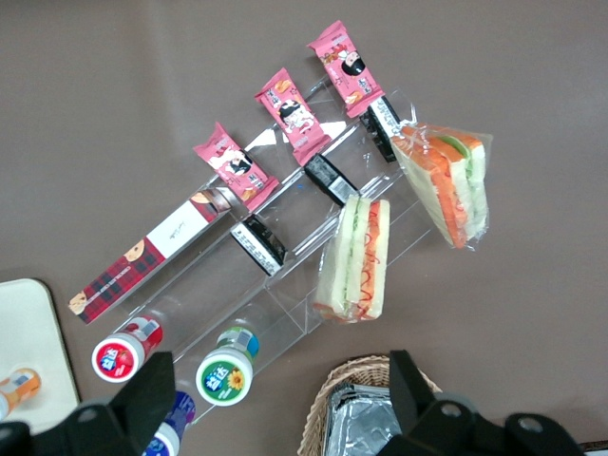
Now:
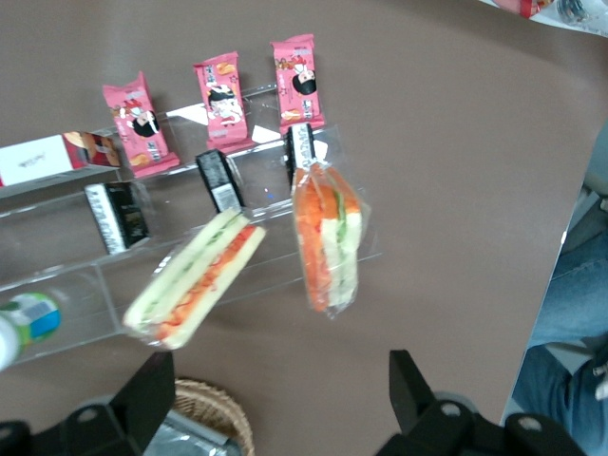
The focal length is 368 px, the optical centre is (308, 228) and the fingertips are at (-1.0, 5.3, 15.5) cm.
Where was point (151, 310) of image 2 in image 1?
[346, 295]
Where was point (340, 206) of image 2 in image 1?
[460, 147]
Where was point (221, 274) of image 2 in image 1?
[377, 248]
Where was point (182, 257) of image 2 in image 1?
[343, 247]
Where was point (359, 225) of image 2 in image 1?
[483, 155]
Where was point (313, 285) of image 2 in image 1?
[453, 226]
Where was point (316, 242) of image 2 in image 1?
[449, 186]
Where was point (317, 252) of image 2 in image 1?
[451, 195]
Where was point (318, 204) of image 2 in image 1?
[439, 154]
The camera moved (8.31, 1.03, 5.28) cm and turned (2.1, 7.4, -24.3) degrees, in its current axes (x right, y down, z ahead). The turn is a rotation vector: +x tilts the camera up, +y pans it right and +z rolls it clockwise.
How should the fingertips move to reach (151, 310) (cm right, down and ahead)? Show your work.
Same point in image 1: (346, 295)
Lens distortion: small
With the camera's turn undone = (346, 295) rotated by (-2.1, -7.4, 24.3) degrees = (266, 308)
Disparity in x = 266 − 151 = 115 px
Pixels from centre = 266 − 308 = -42 px
Depth = (focal length × move right − pixels from centre × move ahead) / disparity = (368 × 8.31 − (-42) × 5.28) / 115 = (3058.08 − (-221.76)) / 115 = 3279.84 / 115 = 28.5 cm
Right of the camera = (x − centre x) × depth / focal length = (151 − 308) × 28.5 / 368 = -12.2 cm
Down from the camera = (y − centre y) × depth / focal length = (310 − 228) × 28.5 / 368 = 6.4 cm
From the fingertips = (right, down, depth) − fingertips = (-12.2, 6.4, 28.5) − (-1.0, 5.3, 15.5) = (-11.2, 1.1, 13.0) cm
Between the fingers? no
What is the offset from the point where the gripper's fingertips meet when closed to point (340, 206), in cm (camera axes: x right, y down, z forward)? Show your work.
Same point in image 1: (460, 147)
Lens distortion: small
With the camera's turn undone = (460, 147) rotated by (-2.1, -7.4, 24.3) degrees = (423, 220)
Disparity in x = 423 − 340 = 83 px
Pixels from centre = 423 − 308 = 115 px
Depth = (focal length × move right − pixels from centre × move ahead) / disparity = (368 × 8.31 − 115 × 5.28) / 83 = (3058.08 − 607.2) / 83 = 2450.88 / 83 = 29.5 cm
Right of the camera = (x − centre x) × depth / focal length = (340 − 308) × 29.5 / 368 = 2.6 cm
Down from the camera = (y − centre y) × depth / focal length = (206 − 228) × 29.5 / 368 = -1.8 cm
From the fingertips = (right, down, depth) − fingertips = (2.6, -1.8, 29.5) − (-1.0, 5.3, 15.5) = (3.6, -7.1, 14.0) cm
Between the fingers? no
